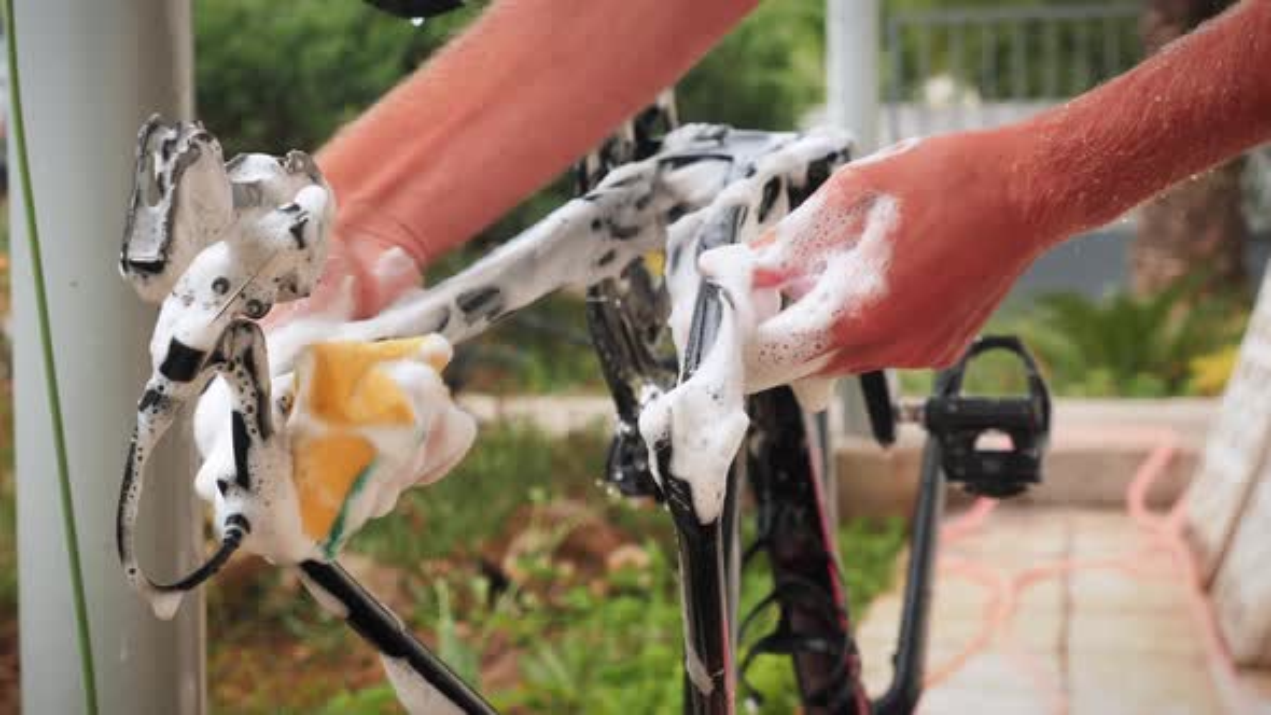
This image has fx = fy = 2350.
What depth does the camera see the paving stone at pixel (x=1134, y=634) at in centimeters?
363cm.

